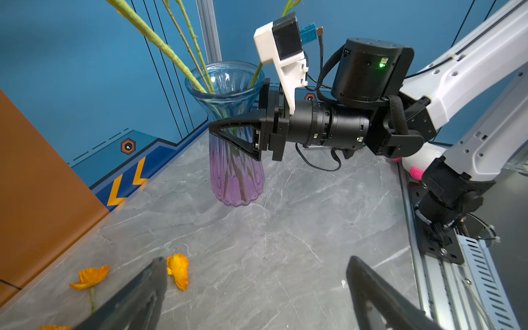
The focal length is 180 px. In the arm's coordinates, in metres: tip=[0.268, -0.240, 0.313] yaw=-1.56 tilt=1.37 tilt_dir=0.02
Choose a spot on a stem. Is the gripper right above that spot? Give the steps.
Stem: at (206, 74)
Going straight down, the gripper lands: below the image
Gap right in the image ≈ -0.061 m
Gap up in the image ≈ 0.220 m
Image right, in the arm's axes = (cos(yaw), sin(yaw)) = (cos(-1.56), sin(-1.56)) = (0.011, -1.000)
Image up, in the arm's axes = (-sin(yaw), cos(yaw)) = (1.000, 0.011)
Move = gap right × image right + gap up × image up = -0.061 × (0.011, -1.000) + 0.220 × (1.000, 0.011) = (0.219, 0.063) m
New position = tip + move = (0.268, -0.240) + (0.219, 0.063) = (0.487, -0.177) m
Distance to move = √(0.219² + 0.063²) = 0.228 m
Lined up (within 0.02 m)? 0.228 ≥ 0.02, so no
